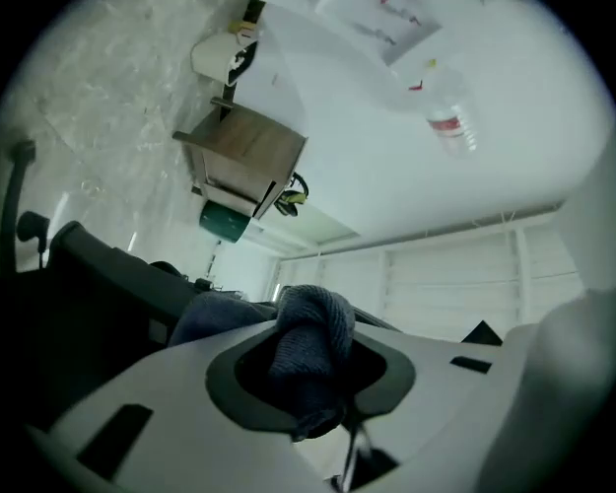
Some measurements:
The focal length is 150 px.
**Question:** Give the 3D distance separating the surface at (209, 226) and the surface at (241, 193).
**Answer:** Roughly 1.25 m.

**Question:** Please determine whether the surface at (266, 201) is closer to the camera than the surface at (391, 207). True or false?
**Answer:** True.

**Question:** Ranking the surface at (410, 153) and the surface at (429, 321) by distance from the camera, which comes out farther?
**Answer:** The surface at (429, 321).

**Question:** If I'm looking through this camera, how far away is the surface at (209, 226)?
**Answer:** Roughly 1.95 m.

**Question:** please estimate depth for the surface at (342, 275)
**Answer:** Roughly 3.37 m.

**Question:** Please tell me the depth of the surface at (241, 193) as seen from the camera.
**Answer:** Roughly 1.10 m.

